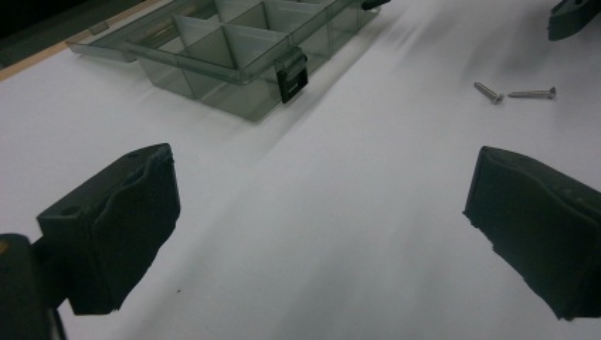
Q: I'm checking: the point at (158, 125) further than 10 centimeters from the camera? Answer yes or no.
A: yes
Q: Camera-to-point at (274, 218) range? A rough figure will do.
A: 16 centimeters
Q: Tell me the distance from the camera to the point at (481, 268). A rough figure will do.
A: 13 centimeters
